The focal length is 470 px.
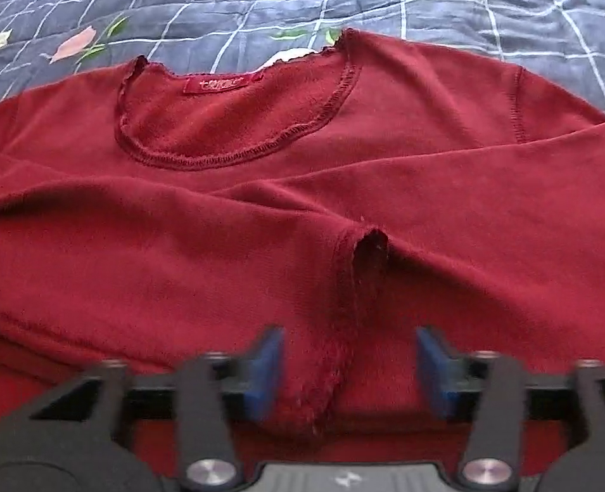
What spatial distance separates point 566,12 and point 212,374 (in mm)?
374

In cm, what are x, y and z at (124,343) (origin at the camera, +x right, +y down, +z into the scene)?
(-7.4, 4.0, 18.1)

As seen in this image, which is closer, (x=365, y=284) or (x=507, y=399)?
(x=507, y=399)

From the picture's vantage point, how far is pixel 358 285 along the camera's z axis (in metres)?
0.174

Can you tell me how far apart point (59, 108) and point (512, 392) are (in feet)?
1.126

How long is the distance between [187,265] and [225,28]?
9.17 inches

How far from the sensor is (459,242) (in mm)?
187

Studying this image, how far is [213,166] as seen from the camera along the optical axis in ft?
0.839

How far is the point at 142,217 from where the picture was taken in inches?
8.72

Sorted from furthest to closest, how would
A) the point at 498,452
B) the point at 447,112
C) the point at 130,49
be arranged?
1. the point at 130,49
2. the point at 447,112
3. the point at 498,452

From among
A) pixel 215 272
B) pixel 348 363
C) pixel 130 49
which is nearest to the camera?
pixel 348 363

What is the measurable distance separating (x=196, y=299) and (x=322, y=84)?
153mm

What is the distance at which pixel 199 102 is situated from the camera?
0.292 meters

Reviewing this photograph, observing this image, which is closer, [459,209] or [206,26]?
[459,209]

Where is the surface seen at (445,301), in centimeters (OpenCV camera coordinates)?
(5.2, 2.1, 16.8)

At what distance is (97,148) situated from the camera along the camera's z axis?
28.0cm

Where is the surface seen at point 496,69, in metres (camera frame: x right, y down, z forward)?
(0.114, -0.105, 0.248)

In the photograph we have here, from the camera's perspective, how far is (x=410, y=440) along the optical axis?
152 mm

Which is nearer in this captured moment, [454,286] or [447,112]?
[454,286]

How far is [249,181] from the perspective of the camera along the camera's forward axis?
0.242 m

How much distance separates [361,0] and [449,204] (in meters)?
0.230

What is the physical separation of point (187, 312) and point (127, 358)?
3.4 centimetres

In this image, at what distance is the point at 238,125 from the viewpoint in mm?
274
